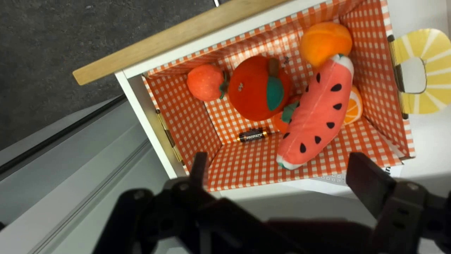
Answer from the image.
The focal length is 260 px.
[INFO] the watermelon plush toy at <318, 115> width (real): 2.1 inches
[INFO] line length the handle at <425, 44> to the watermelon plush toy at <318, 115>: 4.2 inches
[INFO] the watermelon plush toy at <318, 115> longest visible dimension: 5.3 inches
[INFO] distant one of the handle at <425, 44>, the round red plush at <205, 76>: The round red plush
